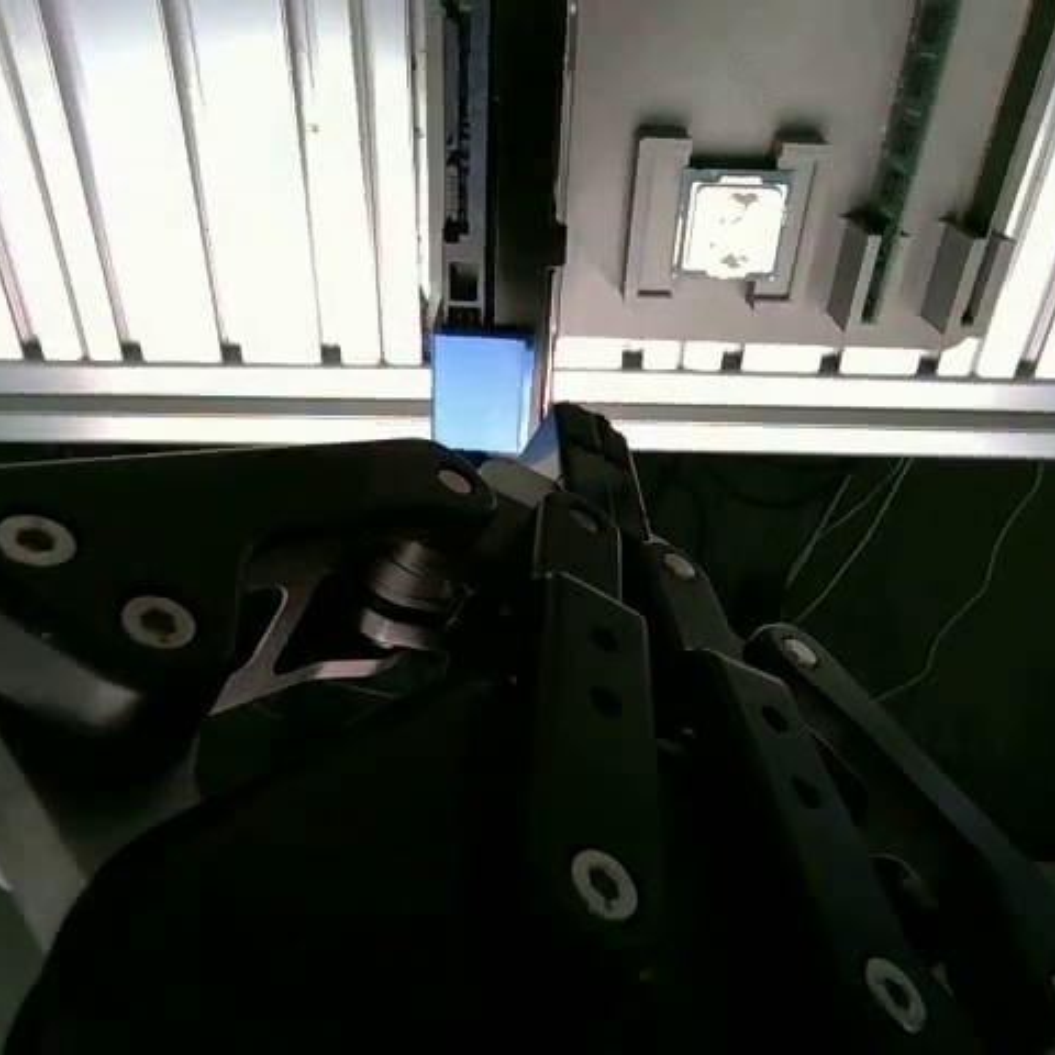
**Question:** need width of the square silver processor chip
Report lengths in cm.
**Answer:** Around 3.6 centimetres

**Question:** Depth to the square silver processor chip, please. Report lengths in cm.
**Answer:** Around 29.4 centimetres

